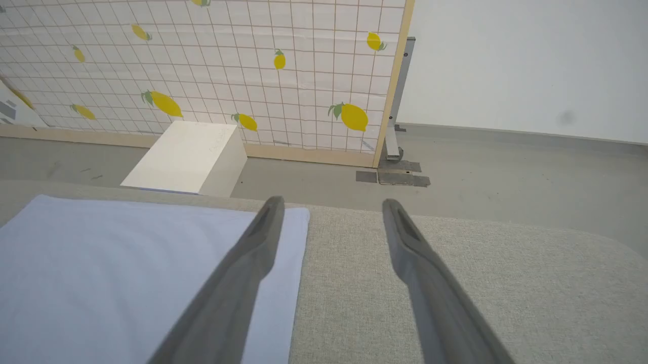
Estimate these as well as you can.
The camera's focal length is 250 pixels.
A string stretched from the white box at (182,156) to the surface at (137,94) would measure 248 mm.
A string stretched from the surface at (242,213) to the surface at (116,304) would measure 143 mm.
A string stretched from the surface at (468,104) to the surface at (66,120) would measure 1327 mm.
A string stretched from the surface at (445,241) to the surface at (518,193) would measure 636 mm.
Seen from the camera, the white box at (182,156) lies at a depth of 652 mm.
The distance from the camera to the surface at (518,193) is 732 mm.
